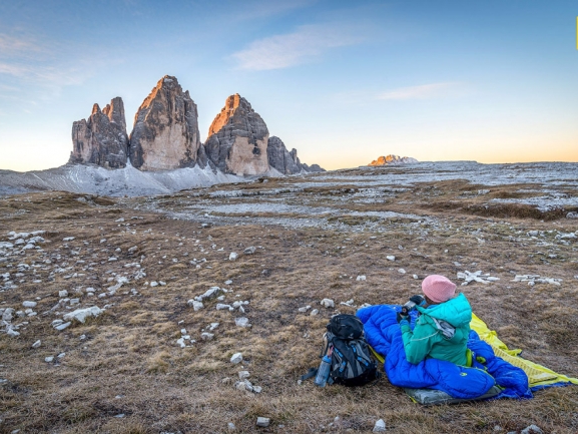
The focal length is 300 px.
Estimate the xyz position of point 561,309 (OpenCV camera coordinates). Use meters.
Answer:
(6.66, 2.26, 7.28)

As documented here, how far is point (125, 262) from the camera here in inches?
501

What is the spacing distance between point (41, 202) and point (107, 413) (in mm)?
41670

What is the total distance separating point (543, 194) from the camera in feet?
88.7

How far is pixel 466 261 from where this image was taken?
37.6ft

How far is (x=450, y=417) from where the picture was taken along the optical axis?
13.6ft

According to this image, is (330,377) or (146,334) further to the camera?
(146,334)

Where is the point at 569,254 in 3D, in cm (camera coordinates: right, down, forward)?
(1080, 144, 1146)

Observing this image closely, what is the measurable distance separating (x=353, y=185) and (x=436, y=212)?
114 ft

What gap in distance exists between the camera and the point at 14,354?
6044mm

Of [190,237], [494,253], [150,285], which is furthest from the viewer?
[190,237]

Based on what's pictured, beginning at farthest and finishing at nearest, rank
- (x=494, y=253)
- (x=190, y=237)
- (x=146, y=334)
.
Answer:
(x=190, y=237), (x=494, y=253), (x=146, y=334)

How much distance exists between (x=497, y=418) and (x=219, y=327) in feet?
18.1

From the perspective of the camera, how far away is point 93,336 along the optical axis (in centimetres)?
686

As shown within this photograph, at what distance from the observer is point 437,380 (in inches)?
183

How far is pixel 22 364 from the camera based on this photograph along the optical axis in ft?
18.7

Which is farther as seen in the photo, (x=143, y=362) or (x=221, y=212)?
(x=221, y=212)

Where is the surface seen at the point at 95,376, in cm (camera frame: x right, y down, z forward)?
(-338, 280, 539)

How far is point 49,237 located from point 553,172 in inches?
3044

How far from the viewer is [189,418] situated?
167 inches

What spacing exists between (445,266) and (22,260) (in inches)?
643

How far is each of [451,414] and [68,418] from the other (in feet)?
17.5
